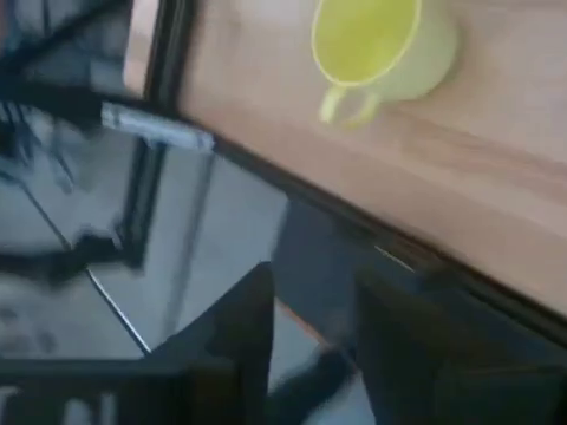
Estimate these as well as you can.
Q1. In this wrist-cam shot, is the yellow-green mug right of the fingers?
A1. Yep.

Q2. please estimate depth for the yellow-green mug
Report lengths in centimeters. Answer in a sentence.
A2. The yellow-green mug appears at a camera distance of 33.8 centimeters.

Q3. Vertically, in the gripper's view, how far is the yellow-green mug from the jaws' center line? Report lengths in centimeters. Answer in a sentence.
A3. In the eye-in-hand camera, the up/down gap between the gripper's aim and the yellow-green mug is 8.0 centimeters up.

